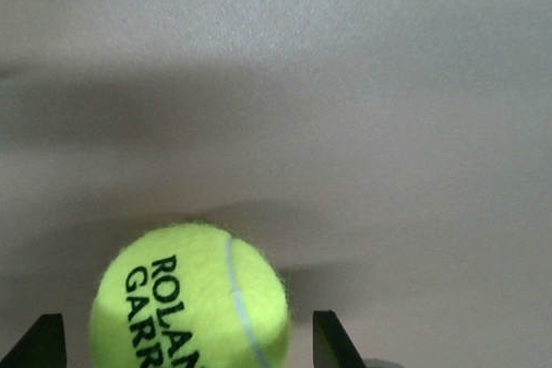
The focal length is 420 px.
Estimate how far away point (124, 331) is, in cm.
12.2
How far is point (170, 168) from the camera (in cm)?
15.9
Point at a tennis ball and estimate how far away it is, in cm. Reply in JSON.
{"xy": [189, 331], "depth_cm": 11.8}
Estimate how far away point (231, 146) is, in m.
0.158
